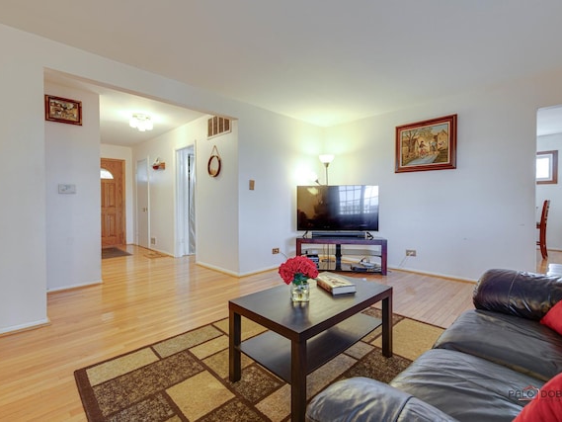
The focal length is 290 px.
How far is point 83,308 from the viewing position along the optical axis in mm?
2803

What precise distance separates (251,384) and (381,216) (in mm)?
3381

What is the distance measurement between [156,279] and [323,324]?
308 cm

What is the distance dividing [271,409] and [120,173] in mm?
6836

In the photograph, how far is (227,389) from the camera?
5.17 feet

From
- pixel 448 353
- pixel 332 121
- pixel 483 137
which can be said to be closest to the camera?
pixel 448 353

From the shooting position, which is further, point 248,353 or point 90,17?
point 90,17

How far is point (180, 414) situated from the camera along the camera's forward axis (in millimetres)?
1400

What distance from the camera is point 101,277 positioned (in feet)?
12.4

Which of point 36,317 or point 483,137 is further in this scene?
point 483,137

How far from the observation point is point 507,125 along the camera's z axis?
3.25 metres

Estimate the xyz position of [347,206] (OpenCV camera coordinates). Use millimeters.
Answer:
(982, -73, 4224)

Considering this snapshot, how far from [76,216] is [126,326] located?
1.92 metres

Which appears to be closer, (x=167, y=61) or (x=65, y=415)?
(x=65, y=415)

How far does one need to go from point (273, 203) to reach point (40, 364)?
304 cm

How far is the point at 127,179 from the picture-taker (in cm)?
689

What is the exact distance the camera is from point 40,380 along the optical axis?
1.70 m

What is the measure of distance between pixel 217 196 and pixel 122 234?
12.7ft

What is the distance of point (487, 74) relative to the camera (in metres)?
2.98

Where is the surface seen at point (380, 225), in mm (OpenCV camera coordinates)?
(1549, 230, 4414)

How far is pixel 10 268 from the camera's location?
231 centimetres

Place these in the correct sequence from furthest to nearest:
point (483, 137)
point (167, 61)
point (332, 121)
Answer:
1. point (332, 121)
2. point (483, 137)
3. point (167, 61)

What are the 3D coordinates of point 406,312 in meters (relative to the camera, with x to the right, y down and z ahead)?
(1.15, 0.93, 2.60)
